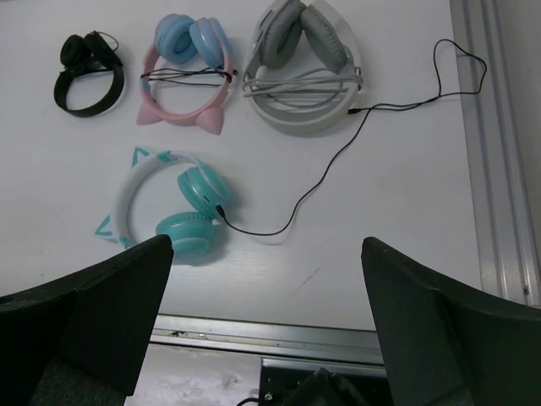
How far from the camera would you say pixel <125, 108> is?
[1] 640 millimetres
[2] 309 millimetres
[1]
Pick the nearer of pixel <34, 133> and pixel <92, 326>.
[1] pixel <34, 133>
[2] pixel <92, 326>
[2]
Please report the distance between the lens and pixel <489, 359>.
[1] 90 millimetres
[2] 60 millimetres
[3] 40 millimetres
[2]
